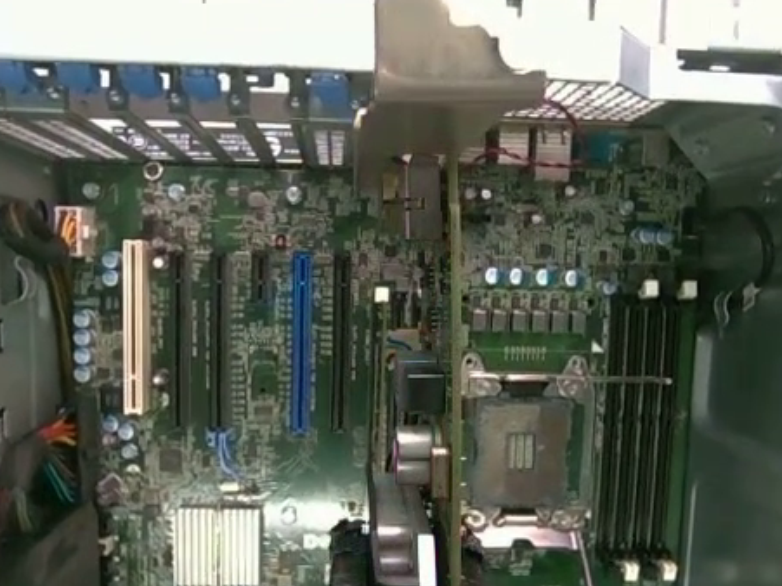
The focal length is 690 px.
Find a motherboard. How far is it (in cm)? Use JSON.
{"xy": [262, 311], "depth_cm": 34.7}
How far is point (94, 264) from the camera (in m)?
0.339
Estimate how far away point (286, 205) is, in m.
0.343
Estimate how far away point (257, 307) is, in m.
0.346
